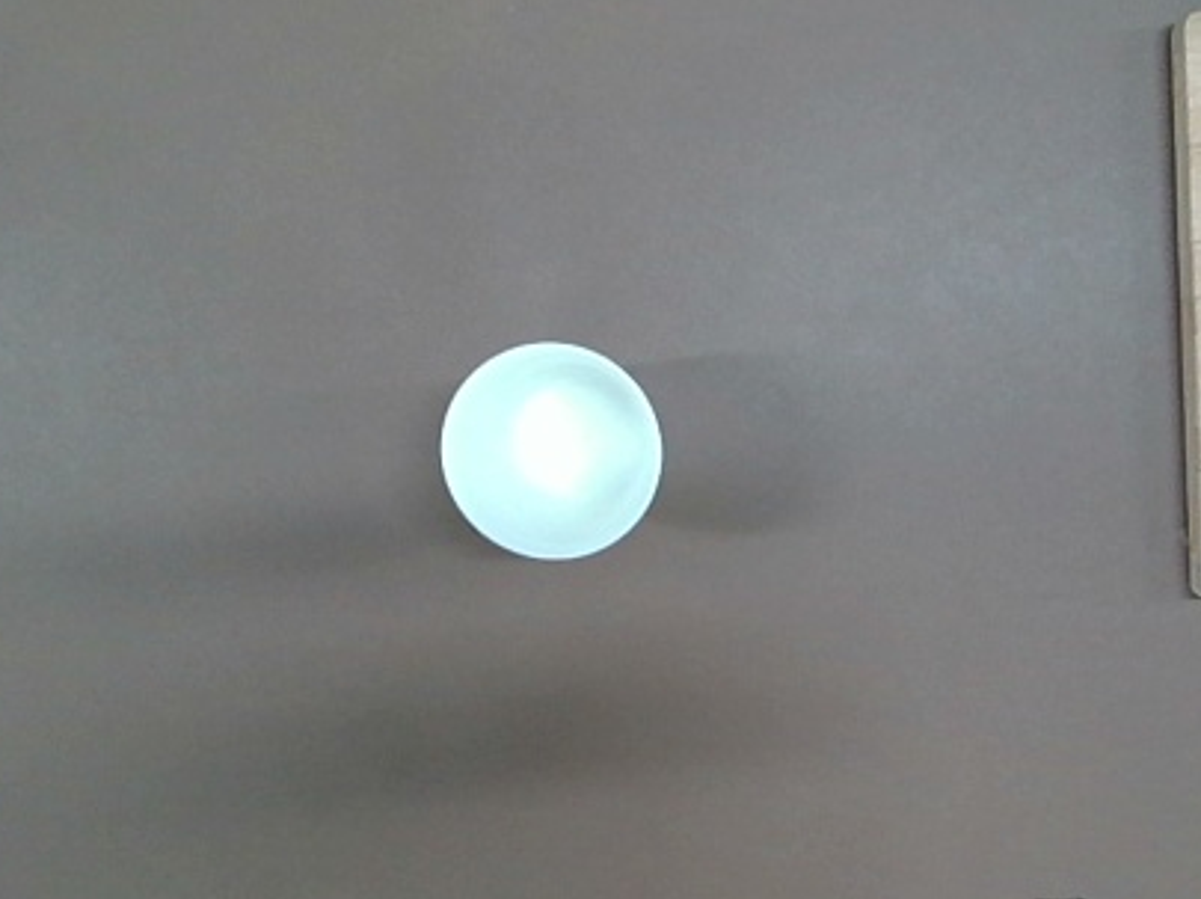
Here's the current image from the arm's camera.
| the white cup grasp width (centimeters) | 7.6 |
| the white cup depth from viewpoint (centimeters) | 43.8 |
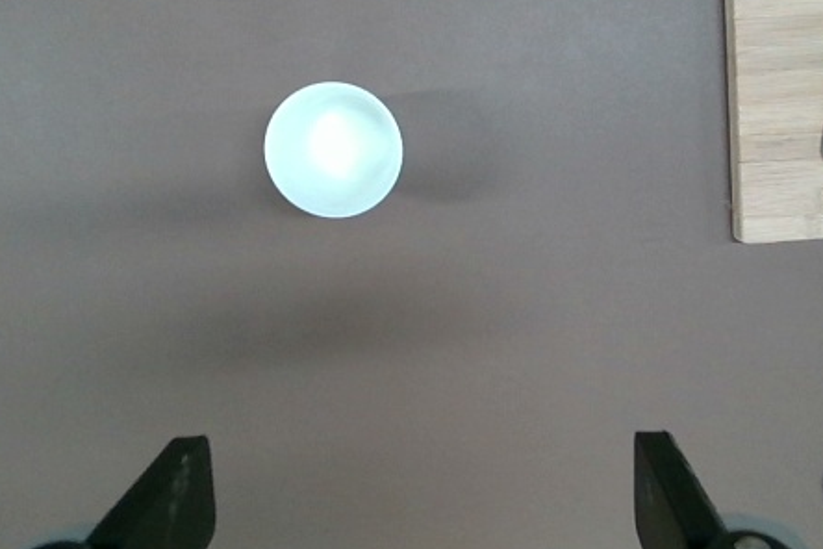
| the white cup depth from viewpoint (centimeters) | 43.8 |
